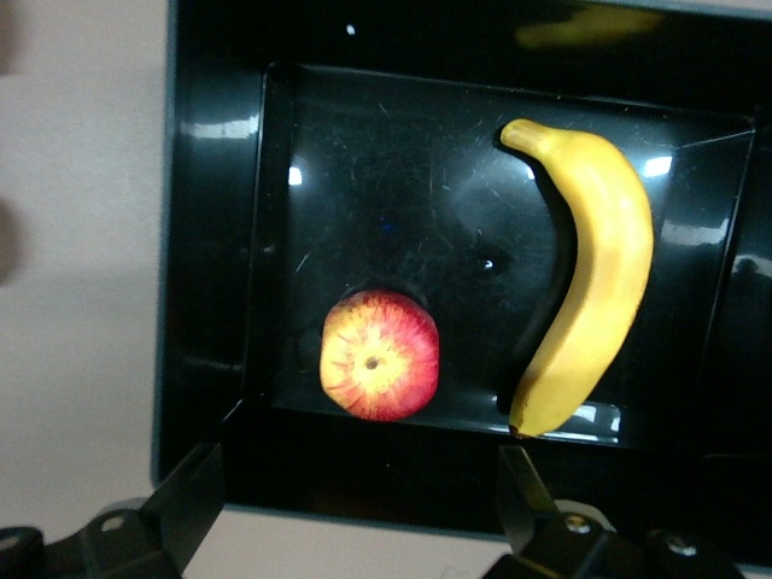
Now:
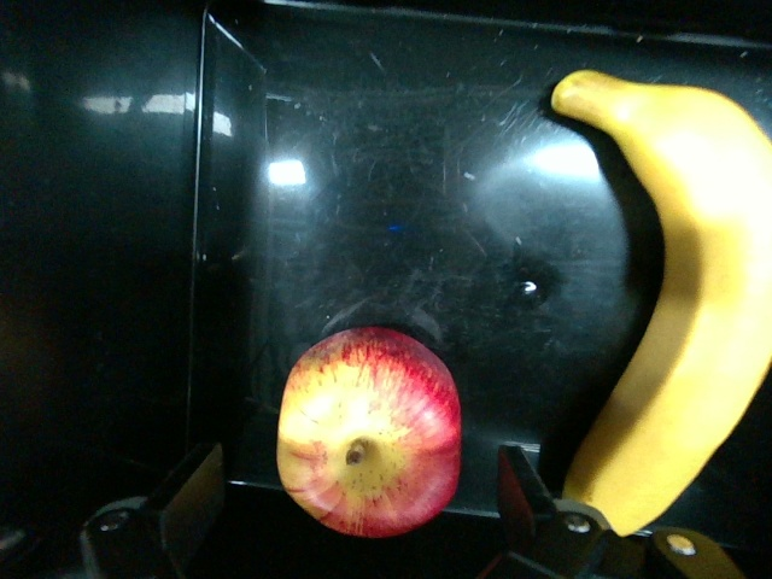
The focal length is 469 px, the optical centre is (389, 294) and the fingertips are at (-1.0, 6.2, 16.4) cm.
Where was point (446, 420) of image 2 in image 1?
[430, 341]
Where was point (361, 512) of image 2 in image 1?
[375, 401]
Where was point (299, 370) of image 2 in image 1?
[335, 313]
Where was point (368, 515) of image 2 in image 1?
[380, 404]
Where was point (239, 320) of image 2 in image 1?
[284, 288]
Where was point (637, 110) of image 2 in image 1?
[553, 146]
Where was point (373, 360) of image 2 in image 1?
[383, 304]
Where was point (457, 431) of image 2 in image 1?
[437, 349]
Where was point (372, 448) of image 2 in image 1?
[383, 360]
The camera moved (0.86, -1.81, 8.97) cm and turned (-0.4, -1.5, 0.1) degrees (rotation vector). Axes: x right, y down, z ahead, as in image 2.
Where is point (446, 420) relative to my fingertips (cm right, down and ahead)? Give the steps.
Same point in image 1: (430, 341)
Lens distortion: small
Without the rotation = (430, 341) rotated by (0.4, 1.5, -0.1) degrees = (442, 338)
Parallax in y = 338 − 420 = -82 px
Pixels from centre = 338 − 294 = 44 px
Depth = (focal length × move down − pixels from centre × move ahead) / parallax = (469 × (-1.81) − 44 × 8.97) / (-82) = (-848.89 − 394.68) / (-82) = -1243.57 / (-82) = 15.2 cm
Right of the camera = (x − centre x) × depth / focal length = (446 − 389) × 15.2 / 469 = 1.8 cm
Down from the camera = (y − centre y) × depth / focal length = (420 − 294) × 15.2 / 469 = 4.1 cm
From the fingertips = (right, down, depth) − fingertips = (1.8, 4.1, 15.2) − (-1.0, 6.2, 16.4) = (2.8, -2.1, -1.2) cm
Is that point where the fingertips would close? no
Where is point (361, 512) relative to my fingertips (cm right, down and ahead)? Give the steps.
Same point in image 1: (375, 401)
Lens distortion: small
Without the rotation = (375, 401) rotated by (0.4, 1.5, -0.1) degrees = (387, 398)
Parallax in y = 398 − 512 = -114 px
Pixels from centre = 398 − 294 = 104 px
Depth = (focal length × move down − pixels from centre × move ahead) / parallax = (469 × (-1.81) − 104 × 8.97) / (-114) = (-848.89 − 932.88) / (-114) = -1781.77 / (-114) = 15.6 cm
Right of the camera = (x − centre x) × depth / focal length = (361 − 389) × 15.6 / 469 = -0.9 cm
Down from the camera = (y − centre y) × depth / focal length = (512 − 294) × 15.6 / 469 = 7.3 cm
From the fingertips = (right, down, depth) − fingertips = (-0.9, 7.3, 15.6) − (-1.0, 6.2, 16.4) = (0.1, 1.1, -0.8) cm
Is that point where the fingertips would close? yes
